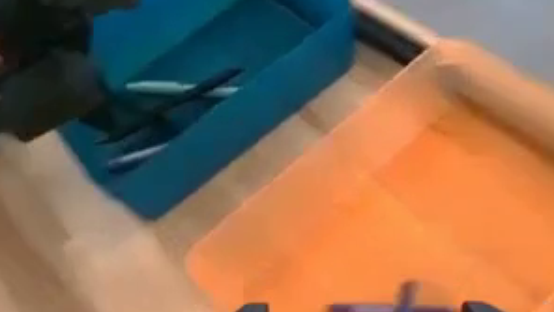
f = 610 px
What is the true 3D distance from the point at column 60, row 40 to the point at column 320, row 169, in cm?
20.2
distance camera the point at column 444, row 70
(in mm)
464
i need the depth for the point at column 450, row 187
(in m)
0.450
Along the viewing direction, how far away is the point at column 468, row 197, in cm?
44.1
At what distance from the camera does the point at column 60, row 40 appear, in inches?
17.4
